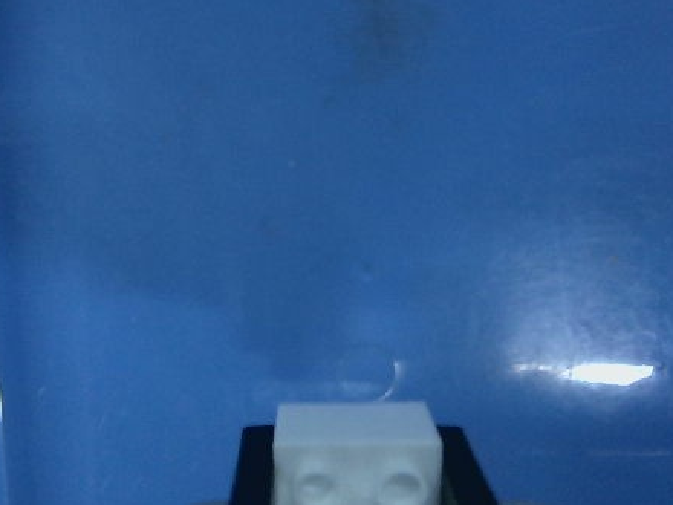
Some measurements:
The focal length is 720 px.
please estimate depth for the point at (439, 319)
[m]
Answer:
About 0.205 meters
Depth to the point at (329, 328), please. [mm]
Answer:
About 206 millimeters
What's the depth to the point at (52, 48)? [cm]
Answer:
About 18.7 centimeters
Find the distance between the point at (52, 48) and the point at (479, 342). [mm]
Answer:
About 143 millimeters
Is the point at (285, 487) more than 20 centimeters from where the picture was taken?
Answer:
Nope
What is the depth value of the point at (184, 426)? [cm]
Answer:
About 21.4 centimeters
